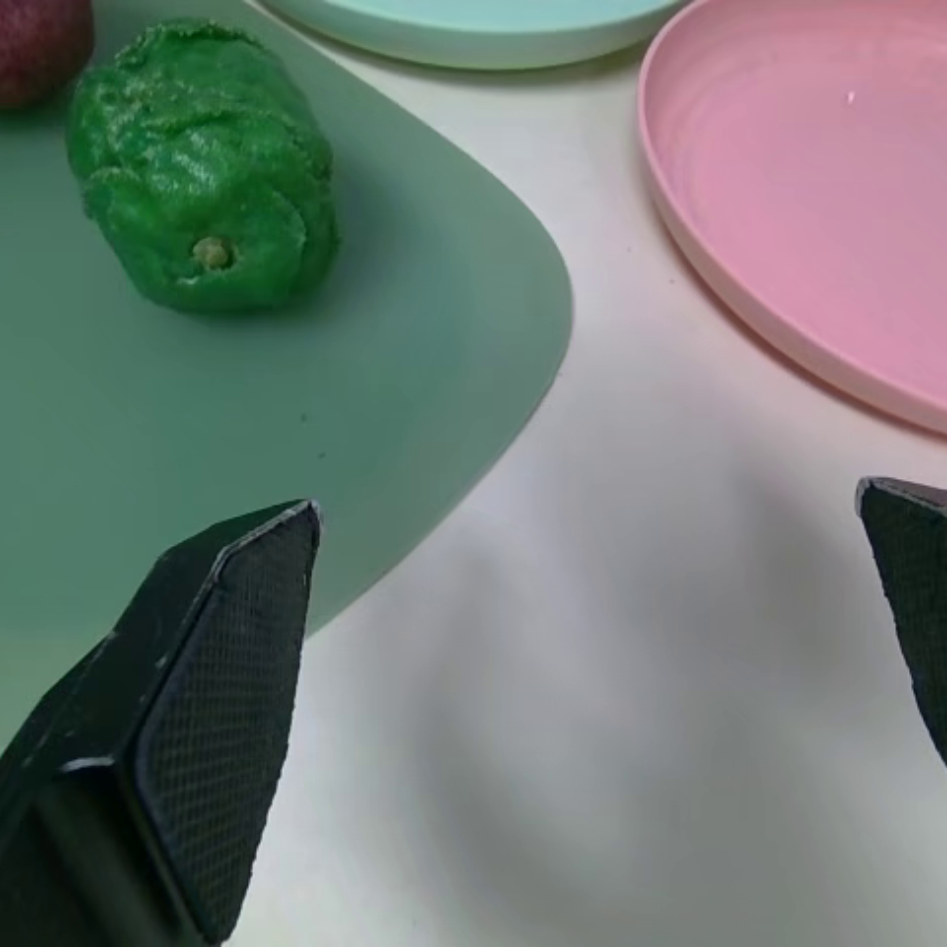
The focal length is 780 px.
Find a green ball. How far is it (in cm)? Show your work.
Location: (206, 164)
Endpoints: (124, 47), (289, 298)
Span in the image = sqrt((289 - 124)^2 + (298 - 47)^2) = 300 px
True span: about 6.2 cm
Distance from the camera = focal length * true span / span in the image = 780 * 6.2 / 300 = 16.1 cm
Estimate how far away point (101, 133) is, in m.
0.157
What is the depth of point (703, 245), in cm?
20.8
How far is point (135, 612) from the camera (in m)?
0.068
